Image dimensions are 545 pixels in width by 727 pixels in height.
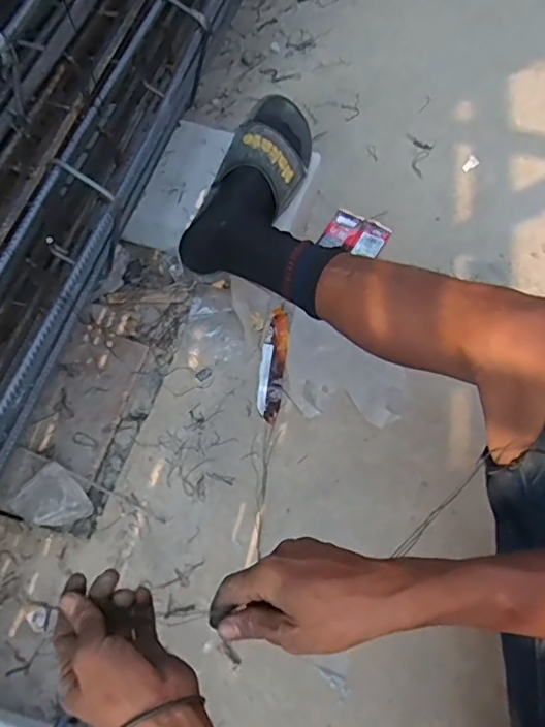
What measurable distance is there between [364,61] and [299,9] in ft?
0.626

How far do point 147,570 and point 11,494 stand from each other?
200mm

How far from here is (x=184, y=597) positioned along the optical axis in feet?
2.156

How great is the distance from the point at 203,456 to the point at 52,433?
0.201m

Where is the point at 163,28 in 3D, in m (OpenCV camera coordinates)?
(-0.152, -0.468, 0.810)

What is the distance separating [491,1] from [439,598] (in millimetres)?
1209

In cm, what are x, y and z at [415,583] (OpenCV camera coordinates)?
(9.0, 13.9, 36.7)

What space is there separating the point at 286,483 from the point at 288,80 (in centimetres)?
73.5

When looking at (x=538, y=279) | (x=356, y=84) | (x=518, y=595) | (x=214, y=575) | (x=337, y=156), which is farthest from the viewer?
(x=356, y=84)

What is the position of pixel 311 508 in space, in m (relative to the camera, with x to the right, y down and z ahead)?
(0.047, 0.175, 0.703)

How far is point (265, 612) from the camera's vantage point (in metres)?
0.402

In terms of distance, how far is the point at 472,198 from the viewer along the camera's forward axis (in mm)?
898

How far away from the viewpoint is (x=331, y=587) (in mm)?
372

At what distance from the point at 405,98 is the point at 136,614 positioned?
94.7 cm

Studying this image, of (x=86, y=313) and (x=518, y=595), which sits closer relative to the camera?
(x=518, y=595)

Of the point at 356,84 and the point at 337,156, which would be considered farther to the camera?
the point at 356,84

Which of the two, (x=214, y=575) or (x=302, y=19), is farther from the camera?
(x=302, y=19)

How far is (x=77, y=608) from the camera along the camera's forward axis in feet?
1.393

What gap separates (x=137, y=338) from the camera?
0.816 meters

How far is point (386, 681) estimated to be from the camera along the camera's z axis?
0.609 meters

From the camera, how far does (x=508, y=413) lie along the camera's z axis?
0.502 m

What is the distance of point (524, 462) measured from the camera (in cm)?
47.8

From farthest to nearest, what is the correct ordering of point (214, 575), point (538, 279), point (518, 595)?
point (538, 279) → point (214, 575) → point (518, 595)
